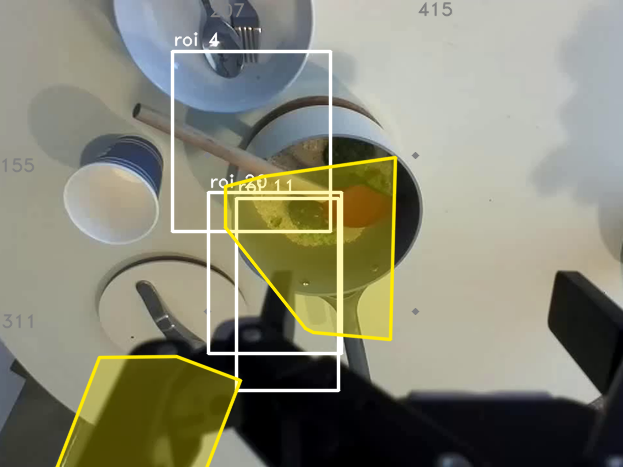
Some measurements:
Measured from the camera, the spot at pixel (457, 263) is 27.6 in away.
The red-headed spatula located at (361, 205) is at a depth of 21.4 in.
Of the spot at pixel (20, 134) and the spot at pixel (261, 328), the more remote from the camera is the spot at pixel (20, 134).
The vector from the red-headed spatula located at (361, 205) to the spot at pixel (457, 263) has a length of 9.3 in.
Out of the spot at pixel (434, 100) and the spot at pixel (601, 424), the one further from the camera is the spot at pixel (434, 100).
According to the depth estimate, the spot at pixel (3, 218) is 23.3 in from the camera.
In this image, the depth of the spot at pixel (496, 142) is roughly 23.4 in.
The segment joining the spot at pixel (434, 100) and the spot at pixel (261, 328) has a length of 19.7 in.
